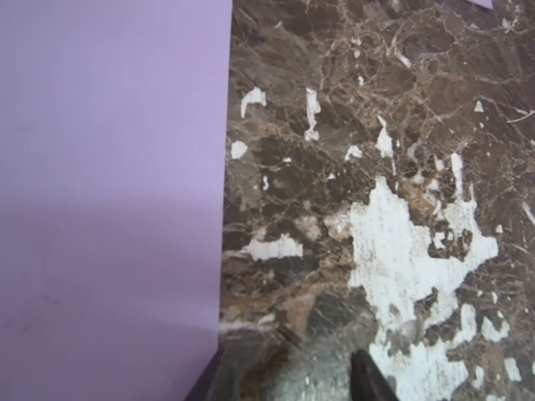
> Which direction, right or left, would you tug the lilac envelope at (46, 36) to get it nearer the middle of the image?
right
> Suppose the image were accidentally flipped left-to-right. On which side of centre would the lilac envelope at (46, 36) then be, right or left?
right
